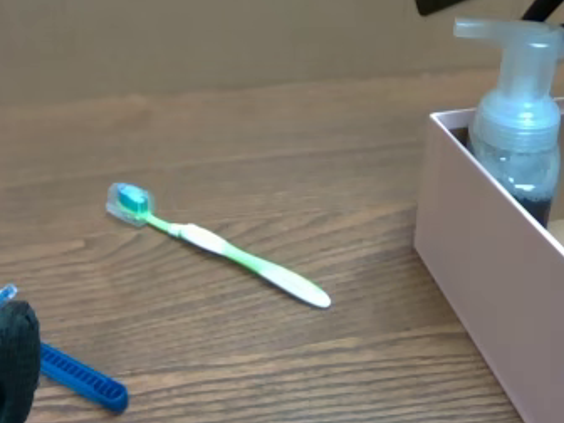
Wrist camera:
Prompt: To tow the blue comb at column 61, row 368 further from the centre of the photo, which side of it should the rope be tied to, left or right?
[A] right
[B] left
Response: B

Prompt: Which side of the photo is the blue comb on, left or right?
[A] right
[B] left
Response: B

